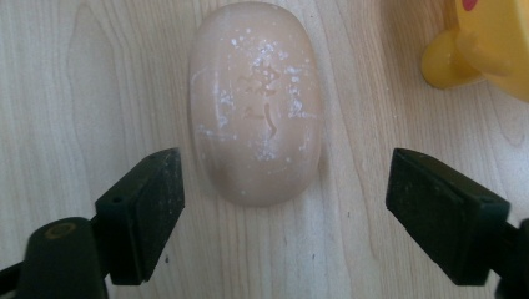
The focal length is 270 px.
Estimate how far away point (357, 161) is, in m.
0.144
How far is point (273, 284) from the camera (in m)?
0.140
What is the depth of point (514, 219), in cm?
15.3
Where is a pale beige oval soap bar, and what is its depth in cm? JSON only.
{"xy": [257, 109], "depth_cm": 11.1}
